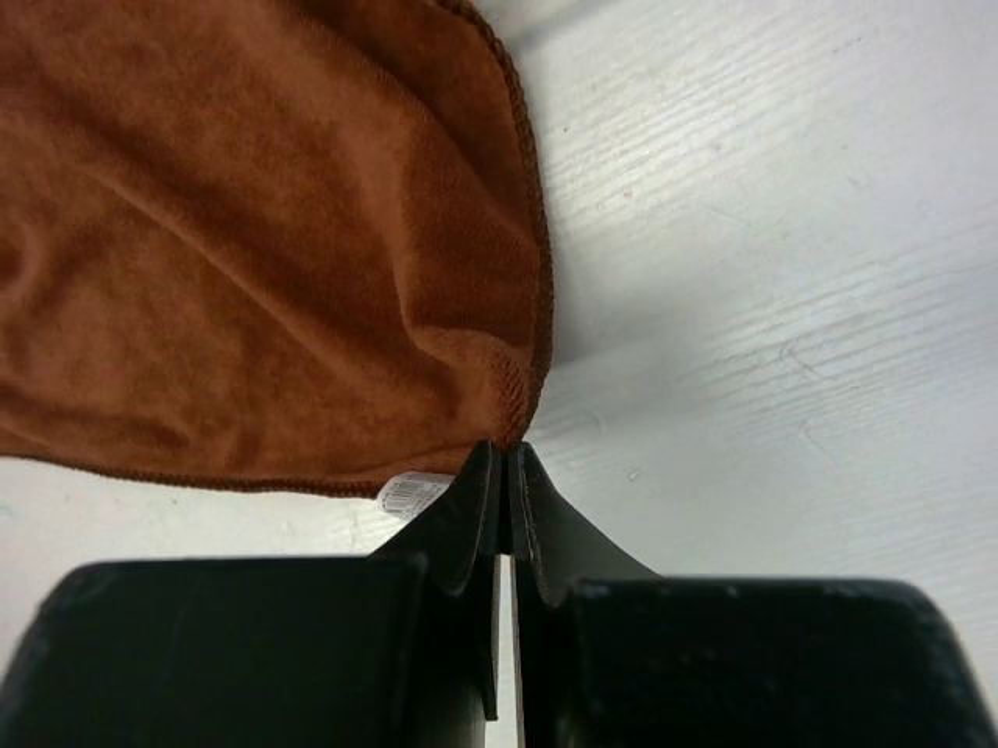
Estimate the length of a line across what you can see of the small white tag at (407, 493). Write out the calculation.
Physical size: about 2.0 cm
Endpoints: (388, 514), (427, 474)
Size in pixels = sqrt((427 - 388)^2 + (514 - 474)^2) = 56 px
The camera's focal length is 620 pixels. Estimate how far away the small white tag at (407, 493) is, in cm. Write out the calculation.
Distance from the camera = focal length * physical size / size in pixels = 620 * 2.0 / 56 = 22.1 cm
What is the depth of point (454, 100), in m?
0.187
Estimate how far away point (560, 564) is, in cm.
7.6
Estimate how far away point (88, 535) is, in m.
0.282
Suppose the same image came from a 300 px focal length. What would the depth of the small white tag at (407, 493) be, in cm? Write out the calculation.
Distance from the camera = focal length * physical size / size in pixels = 300 * 2.0 / 56 = 10.7 cm
